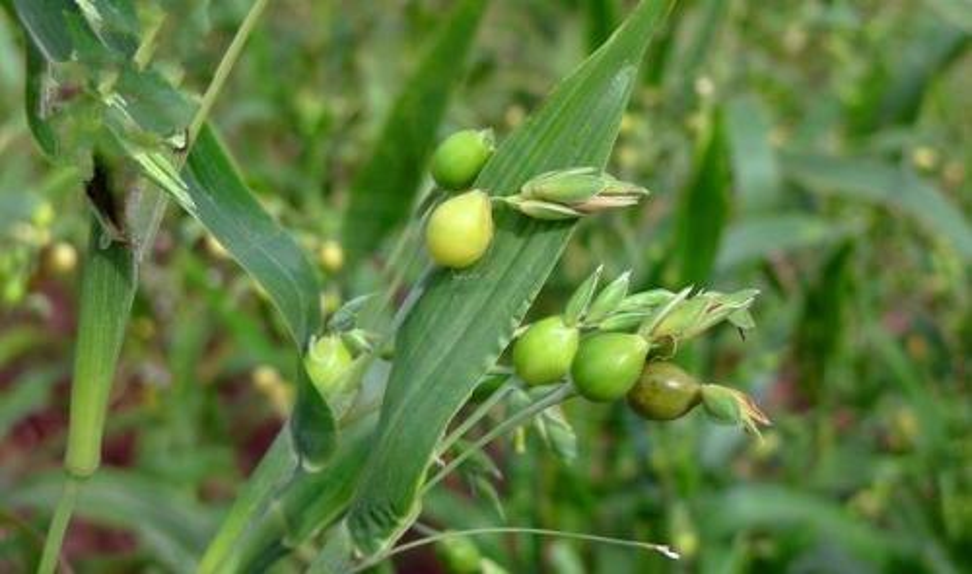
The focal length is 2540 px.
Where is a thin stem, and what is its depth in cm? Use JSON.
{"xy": [504, 429], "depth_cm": 31.2}
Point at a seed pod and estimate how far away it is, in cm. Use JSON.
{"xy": [580, 187], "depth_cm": 30.5}
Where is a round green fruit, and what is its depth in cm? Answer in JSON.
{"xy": [459, 230], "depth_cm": 30.6}
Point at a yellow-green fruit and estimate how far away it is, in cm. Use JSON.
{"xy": [609, 364], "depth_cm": 30.0}
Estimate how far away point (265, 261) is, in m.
0.336
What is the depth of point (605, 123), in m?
0.321
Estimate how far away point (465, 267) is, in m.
0.315
